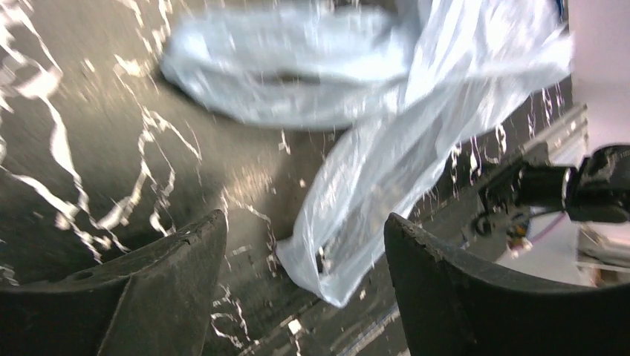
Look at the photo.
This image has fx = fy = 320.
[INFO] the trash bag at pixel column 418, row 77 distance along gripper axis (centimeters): 8
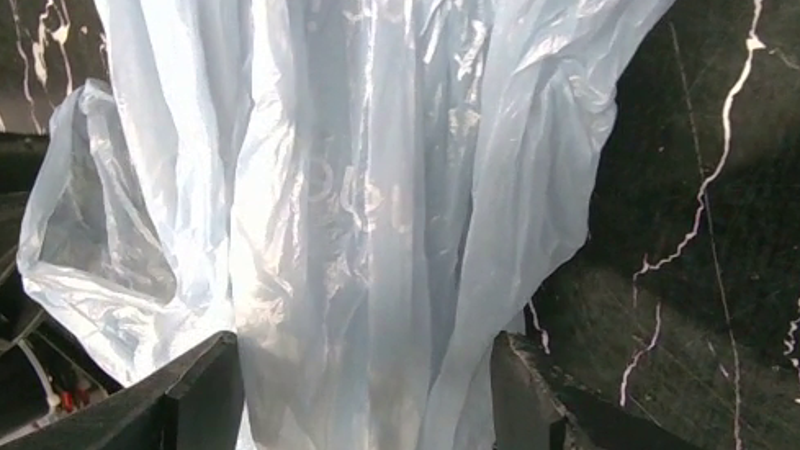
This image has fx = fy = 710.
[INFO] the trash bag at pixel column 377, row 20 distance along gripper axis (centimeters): 3
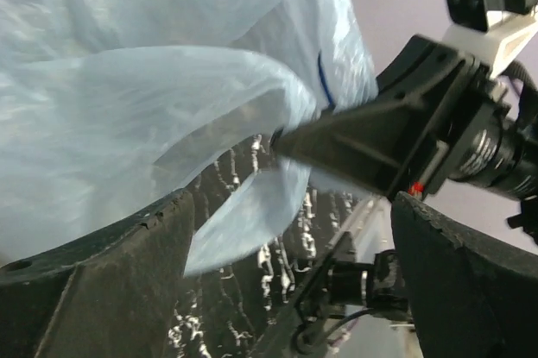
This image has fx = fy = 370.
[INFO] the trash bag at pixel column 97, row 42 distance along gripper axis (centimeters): 16
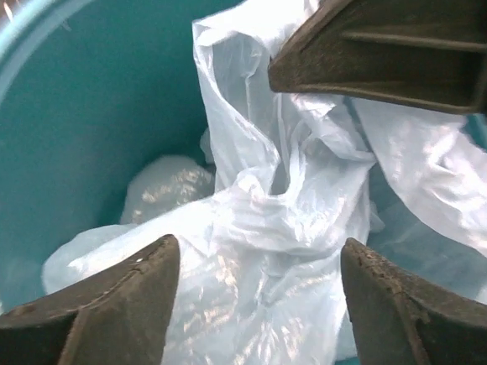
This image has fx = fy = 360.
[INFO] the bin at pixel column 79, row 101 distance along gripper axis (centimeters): 8
